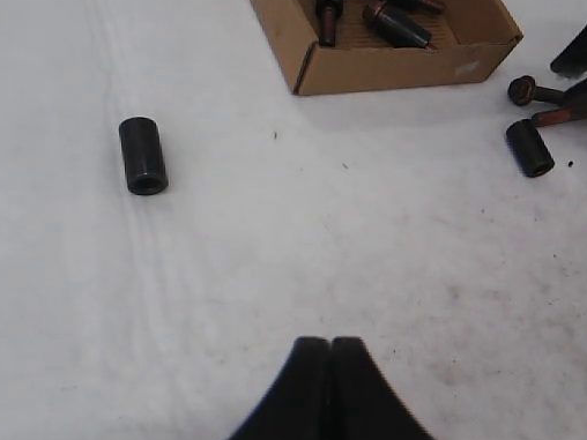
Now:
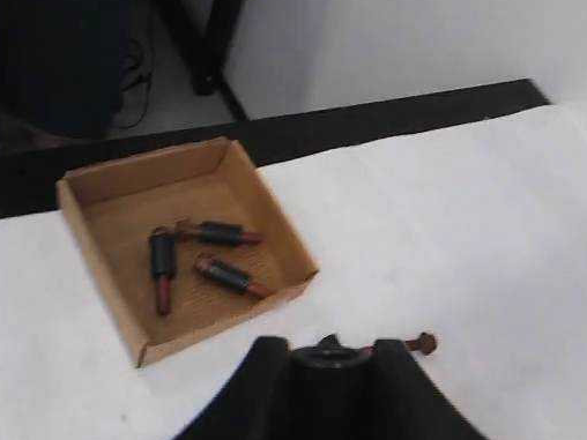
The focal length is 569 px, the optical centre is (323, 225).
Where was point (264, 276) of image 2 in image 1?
[444, 49]
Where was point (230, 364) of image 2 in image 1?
[398, 123]
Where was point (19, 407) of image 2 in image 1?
[158, 91]
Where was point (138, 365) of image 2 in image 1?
[294, 91]
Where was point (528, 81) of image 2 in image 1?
out of view
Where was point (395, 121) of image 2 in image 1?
out of view
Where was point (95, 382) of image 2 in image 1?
[244, 94]
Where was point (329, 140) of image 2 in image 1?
out of view
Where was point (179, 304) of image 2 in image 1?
[345, 48]
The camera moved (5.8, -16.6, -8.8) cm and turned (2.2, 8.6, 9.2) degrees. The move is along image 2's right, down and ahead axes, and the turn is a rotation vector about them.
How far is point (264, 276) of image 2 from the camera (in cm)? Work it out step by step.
Match in image 1: (444, 49)
Lens distortion: small
Corrected for the turn = (444, 49) rotated by (-2.2, -8.6, -9.2) degrees = (329, 65)
Disparity in y = 65 - 276 = -211 px
Pixels from centre = 65 - 225 = -160 px
Depth = (focal length * move down - pixels from centre * move ahead) / disparity = (569 * (-16.6) - (-160) * (-8.8)) / (-211) = (-9445.4 - 1408) / (-211) = -10853.4 / (-211) = 51.4 cm
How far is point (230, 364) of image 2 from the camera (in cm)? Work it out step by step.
Match in image 1: (398, 123)
Lens distortion: small
Corrected for the turn = (398, 123) rotated by (-2.2, -8.6, -9.2) degrees = (297, 142)
Disparity in y = 142 - 364 = -222 px
Pixels from centre = 142 - 225 = -83 px
Depth = (focal length * move down - pixels from centre * move ahead) / disparity = (569 * (-16.6) - (-83) * (-8.8)) / (-222) = (-9445.4 - 730.4) / (-222) = -10175.8 / (-222) = 45.8 cm
